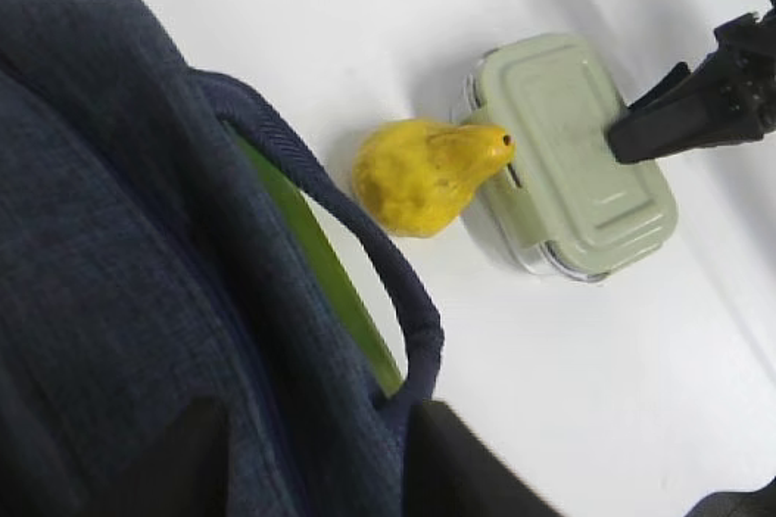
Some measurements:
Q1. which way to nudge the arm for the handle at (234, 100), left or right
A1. The handle at (234, 100)? left.

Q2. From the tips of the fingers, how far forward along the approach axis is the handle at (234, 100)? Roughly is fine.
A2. 0.12 meters from the fingertips.

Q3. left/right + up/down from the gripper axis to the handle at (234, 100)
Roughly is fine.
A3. You'd move 0.02 meters left and 0.03 meters up.

